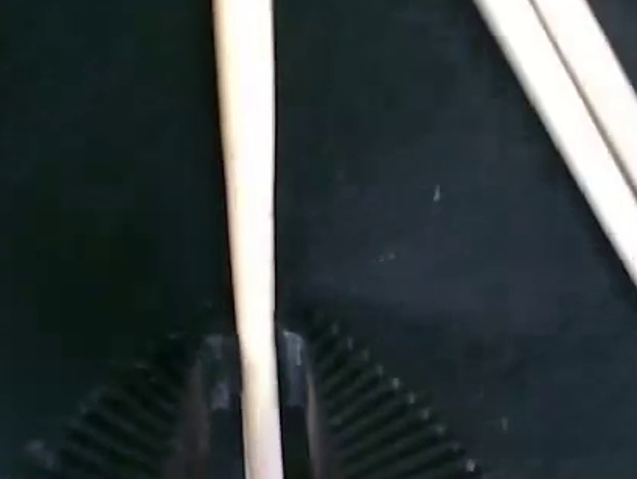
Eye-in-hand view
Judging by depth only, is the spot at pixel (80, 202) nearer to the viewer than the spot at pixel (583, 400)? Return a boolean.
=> true
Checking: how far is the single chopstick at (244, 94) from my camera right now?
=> 10.6 cm
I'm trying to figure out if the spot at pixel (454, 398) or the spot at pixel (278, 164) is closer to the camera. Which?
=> the spot at pixel (278, 164)
